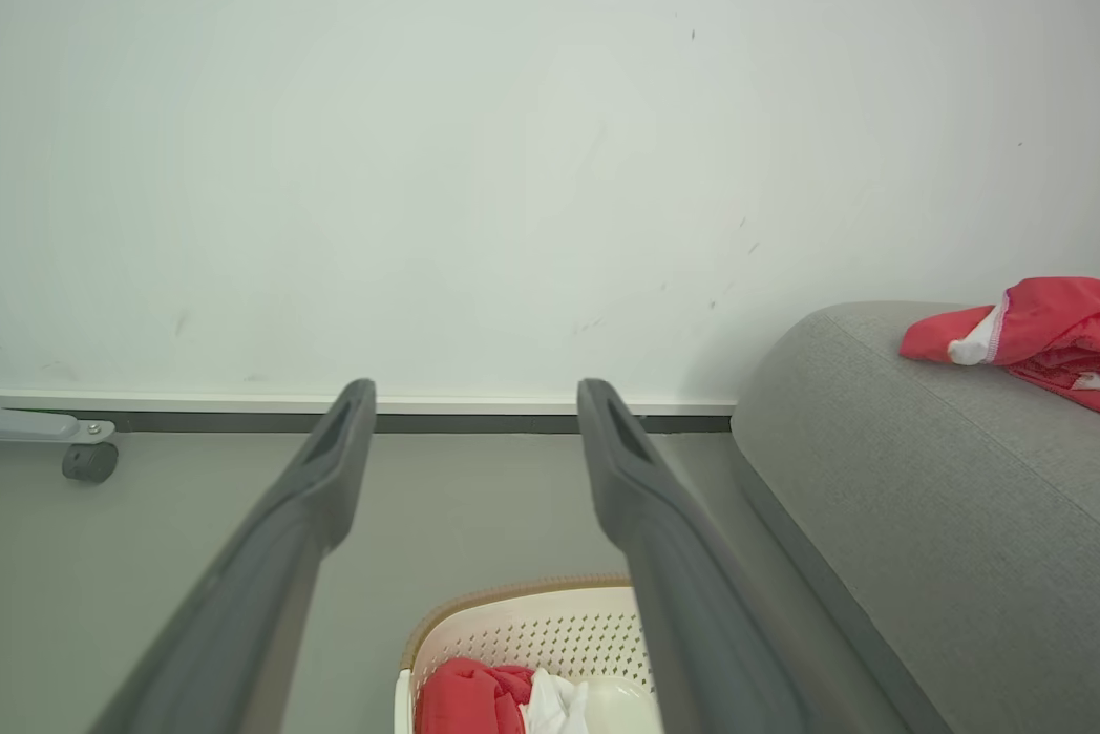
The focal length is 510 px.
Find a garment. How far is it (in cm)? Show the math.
Pixel: (567, 700)
Edges: (530, 701), (586, 701)
Apparent size = 586 − 530 = 56 px
Actual size ≈ 5.3 cm
Depth = focal length × actual size / apparent size = 510 × 5.3 / 56 = 48.3 cm
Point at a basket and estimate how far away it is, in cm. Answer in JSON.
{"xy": [557, 625], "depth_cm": 49.6}
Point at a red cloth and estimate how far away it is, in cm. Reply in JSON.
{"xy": [473, 693], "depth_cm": 41.8}
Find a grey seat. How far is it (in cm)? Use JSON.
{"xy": [945, 485], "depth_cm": 46.2}
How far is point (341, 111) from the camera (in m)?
0.57
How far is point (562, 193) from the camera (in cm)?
65.0
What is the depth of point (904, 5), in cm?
56.9
